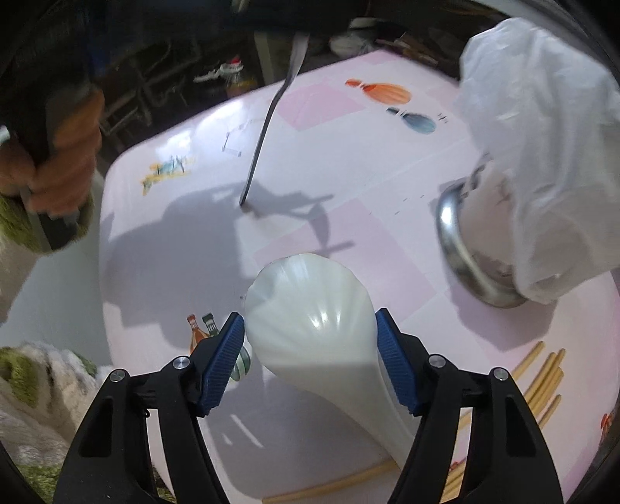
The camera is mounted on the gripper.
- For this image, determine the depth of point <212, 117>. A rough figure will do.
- Looks like 27 cm.
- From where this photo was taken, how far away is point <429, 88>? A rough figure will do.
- Maybe 25 cm.
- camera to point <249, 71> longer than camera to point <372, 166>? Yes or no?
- Yes
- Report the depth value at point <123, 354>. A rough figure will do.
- Somewhere near 15 cm.
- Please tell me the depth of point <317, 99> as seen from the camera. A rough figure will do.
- About 26 cm from the camera.
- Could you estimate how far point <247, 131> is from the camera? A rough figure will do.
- I'd estimate 24 cm.
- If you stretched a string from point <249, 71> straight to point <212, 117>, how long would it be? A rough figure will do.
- 87 cm
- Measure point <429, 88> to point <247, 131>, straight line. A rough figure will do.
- About 27 cm.
